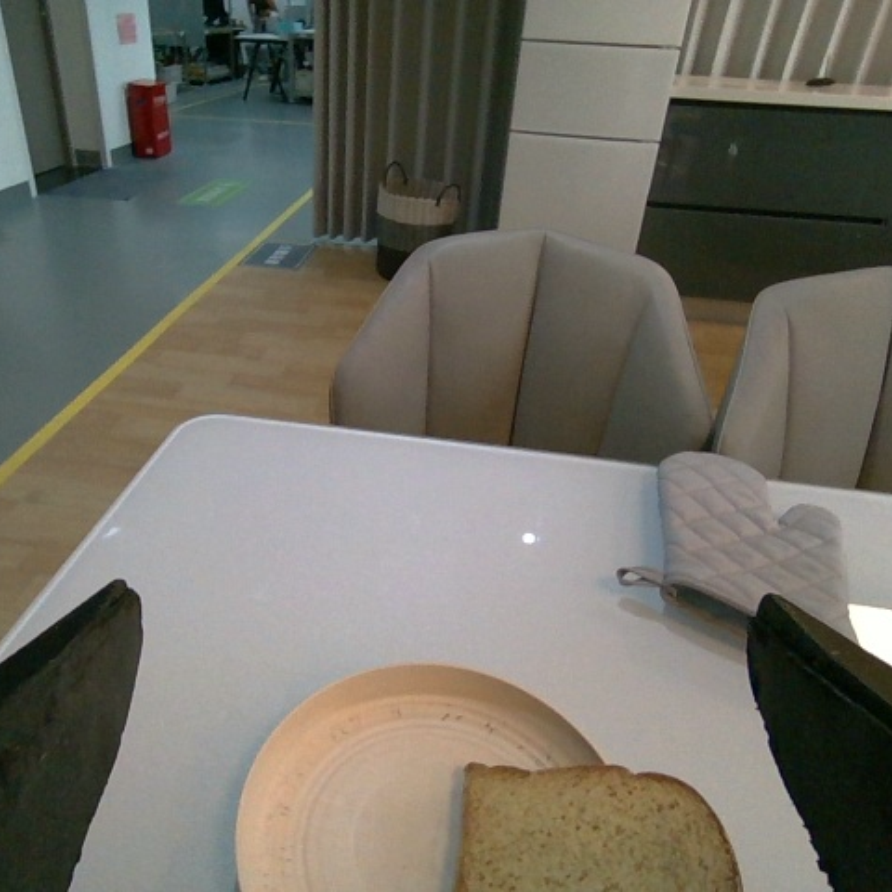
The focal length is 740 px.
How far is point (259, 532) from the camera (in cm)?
69.2
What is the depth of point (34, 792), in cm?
7.5
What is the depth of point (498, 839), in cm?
40.4
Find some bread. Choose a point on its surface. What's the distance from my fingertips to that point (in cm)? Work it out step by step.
Where the fingertips would meet: pixel (437, 612), depth ≈ 10.2 cm
Bread: pixel (593, 826), depth ≈ 39.6 cm
Ahead = object depth - fingertip depth = 39.6 - 10.2 = 29.4 cm
Right of the fingertips ≈ 11.0 cm
Down from the fingertips ≈ 17.8 cm
Total distance = sqrt(ahead^2 + right^2 + down^2) = sqrt(29.4^2 + 11.0^2 + 17.8^2) = 36.1 cm
